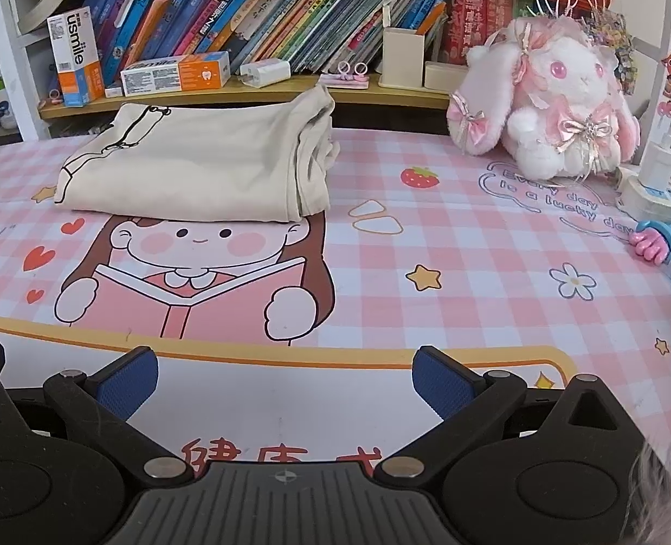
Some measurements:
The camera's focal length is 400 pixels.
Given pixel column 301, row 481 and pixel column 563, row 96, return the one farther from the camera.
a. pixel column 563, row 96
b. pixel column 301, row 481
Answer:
a
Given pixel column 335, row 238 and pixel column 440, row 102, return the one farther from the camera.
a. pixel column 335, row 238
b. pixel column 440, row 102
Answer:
b
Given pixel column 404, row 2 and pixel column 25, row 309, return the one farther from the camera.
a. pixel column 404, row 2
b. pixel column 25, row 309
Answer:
a
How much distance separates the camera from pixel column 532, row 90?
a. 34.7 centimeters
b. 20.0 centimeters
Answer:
a
